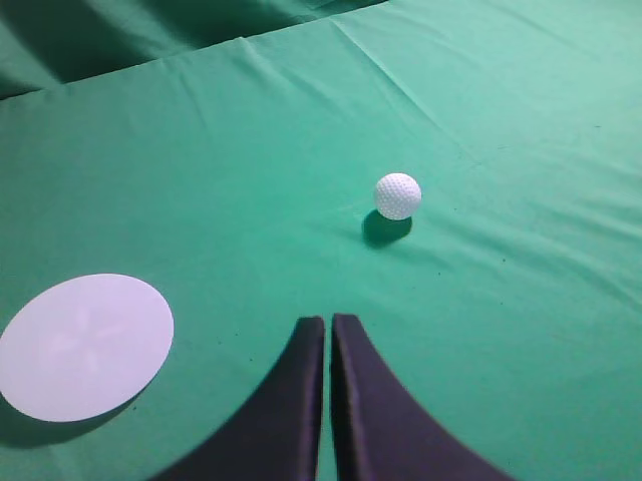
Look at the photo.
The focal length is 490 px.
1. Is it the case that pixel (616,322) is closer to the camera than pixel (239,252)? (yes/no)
yes
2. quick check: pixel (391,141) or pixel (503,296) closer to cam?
pixel (503,296)
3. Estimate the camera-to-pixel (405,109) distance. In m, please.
0.543
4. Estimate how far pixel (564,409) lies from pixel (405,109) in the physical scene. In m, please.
0.340
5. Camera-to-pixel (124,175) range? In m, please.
0.496
